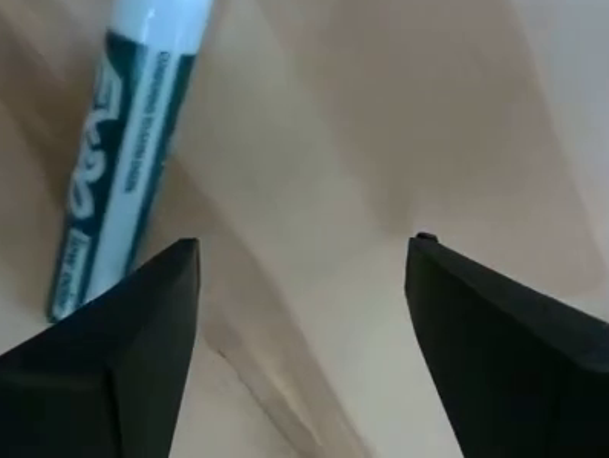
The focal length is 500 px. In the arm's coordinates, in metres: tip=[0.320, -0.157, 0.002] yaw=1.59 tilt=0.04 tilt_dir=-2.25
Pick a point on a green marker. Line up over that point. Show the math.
Green marker: at (162, 3)
Spot straight below the gripper: (309, 238)
Gap right in the picture ≈ -0.029 m
Gap up in the picture ≈ 0.054 m
Picture right, in the arm's axes = (cos(yaw), sin(yaw)) = (cos(1.59), sin(1.59)) = (-0.019, 1.000)
Picture up, in the arm's axes = (-sin(yaw), cos(yaw)) = (-1.000, -0.019)
Move = gap right × picture right + gap up × picture up = -0.029 × (-0.019, 1.000) + 0.054 × (-1.000, -0.019) = (-0.053, -0.030) m
New position = tip + move = (0.320, -0.157) + (-0.053, -0.030) = (0.267, -0.187) m
Length of the move = √((-0.053)² + (-0.030)²) = 0.061 m
Lined up to begin with (within 0.02 m)? 0.061 ≥ 0.02, so no
